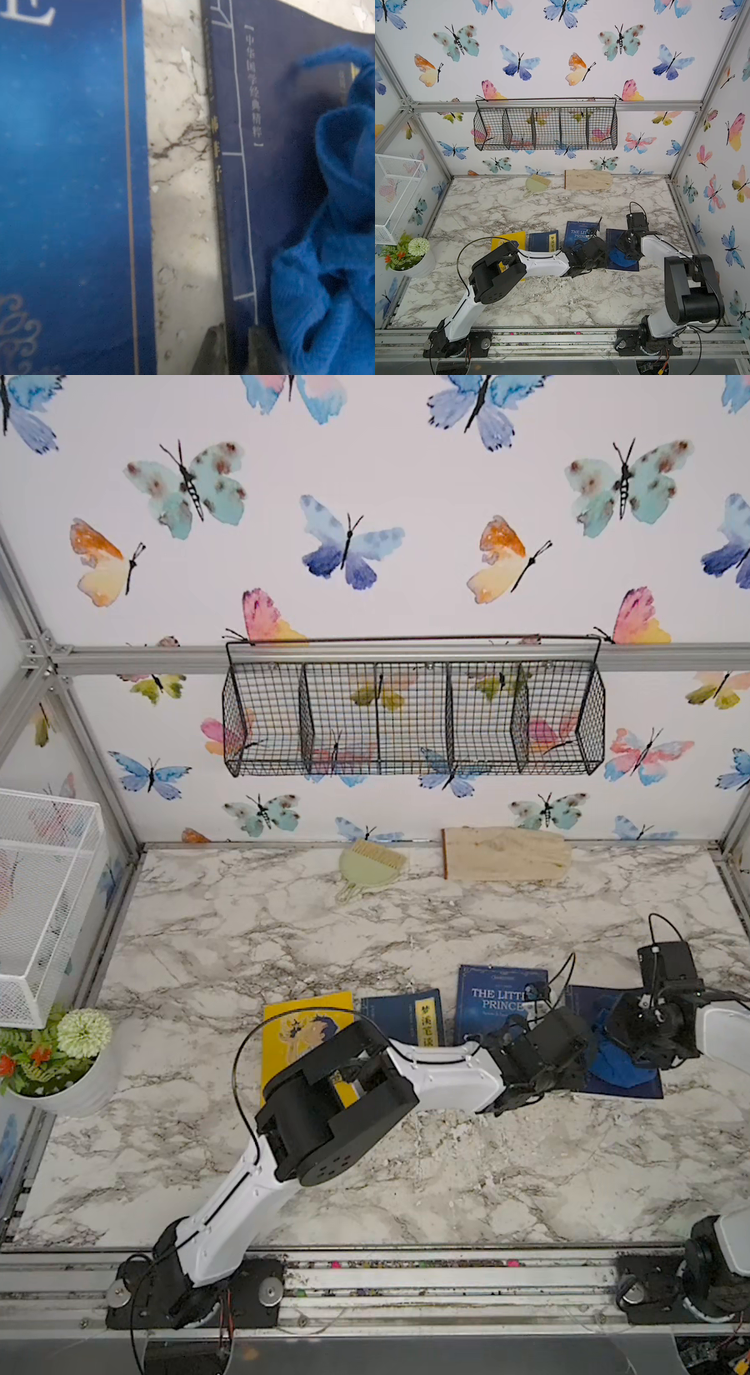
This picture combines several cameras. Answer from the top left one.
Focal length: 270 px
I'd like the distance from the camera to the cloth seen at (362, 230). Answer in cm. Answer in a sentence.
The cloth seen at (362, 230) is at a depth of 8.8 cm.
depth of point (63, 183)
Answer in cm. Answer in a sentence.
Measured from the camera, point (63, 183) is 7.9 cm away.
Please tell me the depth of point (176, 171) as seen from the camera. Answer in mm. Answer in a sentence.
Relative to the camera, point (176, 171) sits at a depth of 98 mm.
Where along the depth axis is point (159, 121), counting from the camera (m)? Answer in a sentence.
From the lens, point (159, 121) is about 0.097 m away.
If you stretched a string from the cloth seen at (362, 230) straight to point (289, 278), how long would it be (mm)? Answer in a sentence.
Measured in 3D, the distance from the cloth seen at (362, 230) to point (289, 278) is 30 mm.
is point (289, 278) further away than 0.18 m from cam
no
